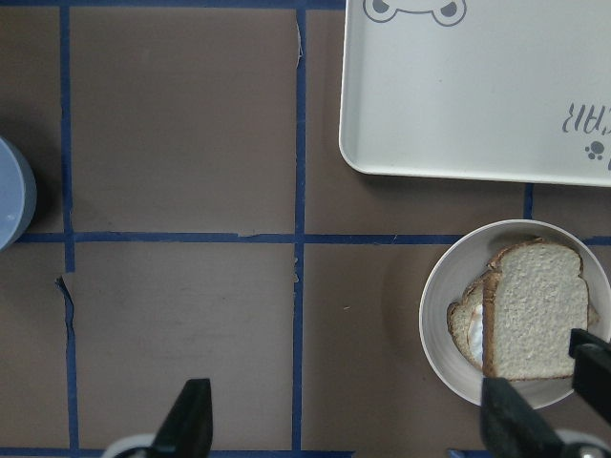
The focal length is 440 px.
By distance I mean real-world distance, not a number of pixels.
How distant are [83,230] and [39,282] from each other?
0.073 meters

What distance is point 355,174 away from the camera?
0.459 m

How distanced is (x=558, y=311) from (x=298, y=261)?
264 millimetres

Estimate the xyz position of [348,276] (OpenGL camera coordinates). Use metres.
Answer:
(0.043, -0.048, -0.467)

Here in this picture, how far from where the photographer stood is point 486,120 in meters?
0.455

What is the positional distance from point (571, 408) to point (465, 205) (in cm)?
25.8

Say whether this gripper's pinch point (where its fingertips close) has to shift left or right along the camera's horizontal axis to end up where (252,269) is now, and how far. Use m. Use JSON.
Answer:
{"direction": "left", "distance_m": 0.071}

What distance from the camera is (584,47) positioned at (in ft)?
1.481

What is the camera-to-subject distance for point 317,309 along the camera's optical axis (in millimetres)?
469

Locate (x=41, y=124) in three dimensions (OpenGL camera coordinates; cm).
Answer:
(-27.2, 10.9, -45.1)

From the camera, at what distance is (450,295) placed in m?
0.464

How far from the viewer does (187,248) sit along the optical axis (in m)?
0.462

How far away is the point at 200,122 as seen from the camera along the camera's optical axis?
0.453 meters

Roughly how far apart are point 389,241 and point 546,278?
0.515 ft

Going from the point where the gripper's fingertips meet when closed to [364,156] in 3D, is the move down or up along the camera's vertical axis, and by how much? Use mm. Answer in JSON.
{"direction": "up", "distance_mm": 134}

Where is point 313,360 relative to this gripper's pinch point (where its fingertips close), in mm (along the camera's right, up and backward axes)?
(-6, -81, -313)

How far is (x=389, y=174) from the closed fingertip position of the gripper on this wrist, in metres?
0.317

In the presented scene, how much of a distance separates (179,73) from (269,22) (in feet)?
0.343

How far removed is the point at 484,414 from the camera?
0.143 m

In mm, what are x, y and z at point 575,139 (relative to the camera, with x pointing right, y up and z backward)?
(277, 95, -459)

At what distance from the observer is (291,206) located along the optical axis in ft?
1.511

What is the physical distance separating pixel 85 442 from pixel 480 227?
0.473 meters
